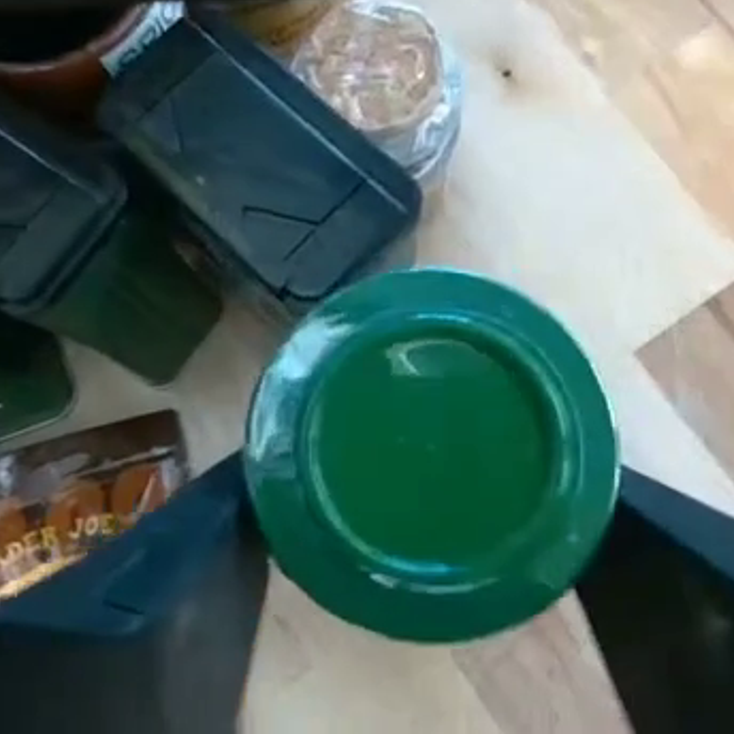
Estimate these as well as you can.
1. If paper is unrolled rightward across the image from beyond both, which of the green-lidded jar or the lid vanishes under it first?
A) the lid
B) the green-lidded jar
A)
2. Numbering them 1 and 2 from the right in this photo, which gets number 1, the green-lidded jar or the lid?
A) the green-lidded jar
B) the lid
A)
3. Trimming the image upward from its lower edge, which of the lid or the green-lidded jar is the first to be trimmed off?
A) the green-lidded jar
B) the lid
B)
